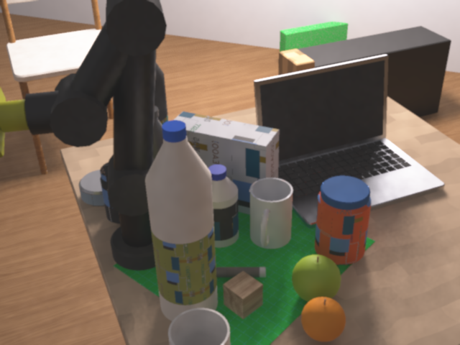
How far away does the marker at (237,270) sit from the point where this was shot?
Answer: About 949 millimeters from the camera.
Between the bottle at (182,225) and the jar at (343,219), which is nearer the lens?
Answer: Closer: the bottle
How distant is the spot at pixel (54,283) from the spot at pixel (359,188)?
Answer: 1355 millimeters
Out of the spot at pixel (54,283) and the spot at pixel (359,188), which is closer in?
Answer: The spot at pixel (359,188).
How much distance separates the camera from the spot at pixel (297,187)?
Answer: 1143 millimeters, roughly.
Farther one, the spot at pixel (392,123) or the spot at pixel (121,295)?
Answer: It would be the spot at pixel (392,123).
depth from camera for the spot at pixel (443,295)
Answer: That's 916 millimeters.
distance from camera to the spot at pixel (200,272)?
Answer: About 828 millimeters from the camera.
